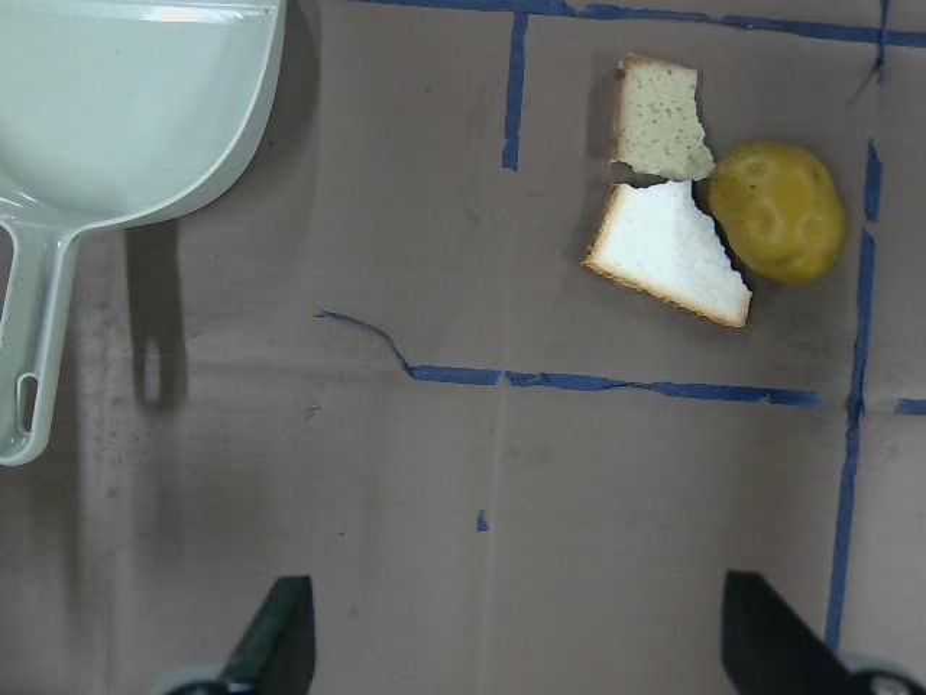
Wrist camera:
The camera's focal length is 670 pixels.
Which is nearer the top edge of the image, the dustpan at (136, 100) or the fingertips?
the dustpan at (136, 100)

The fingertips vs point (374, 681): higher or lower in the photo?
higher

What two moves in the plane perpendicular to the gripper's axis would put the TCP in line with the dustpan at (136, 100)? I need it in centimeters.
left 22.2cm, then up 18.4cm

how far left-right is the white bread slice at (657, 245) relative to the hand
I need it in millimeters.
right 107mm

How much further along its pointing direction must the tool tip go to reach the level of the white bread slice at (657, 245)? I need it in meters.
0.273m

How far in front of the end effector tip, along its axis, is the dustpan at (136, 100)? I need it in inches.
11.3in

